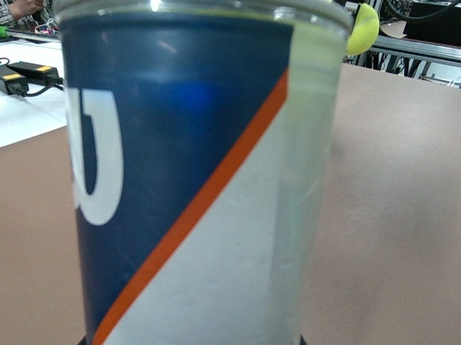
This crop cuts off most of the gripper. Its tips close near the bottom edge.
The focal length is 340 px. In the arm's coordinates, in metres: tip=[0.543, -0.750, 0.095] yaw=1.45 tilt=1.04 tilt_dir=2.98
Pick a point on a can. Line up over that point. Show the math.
Can: at (199, 219)
Spot straight below the gripper: below the picture
Error right in the picture ≈ 0.000 m
Error up in the picture ≈ -0.035 m (measured parallel to the ground, though from here the point appears above the landing spot)
Picture right, in the arm's axes = (cos(yaw), sin(yaw)) = (cos(1.45), sin(1.45)) = (0.121, 0.993)
Picture up, in the arm's axes = (-sin(yaw), cos(yaw)) = (-0.993, 0.121)
Move = error right · picture right + error up · picture up = 0.000 · (0.121, 0.993) + (-0.035) · (-0.993, 0.121) = (0.035, -0.004) m
New position = tip + move = (0.543, -0.750) + (0.035, -0.004) = (0.578, -0.754) m
Distance to move = √(0.035² + (-0.004)²) = 0.035 m
Lined up to begin with (within 0.02 m)? 0.035 ≥ 0.02, so no
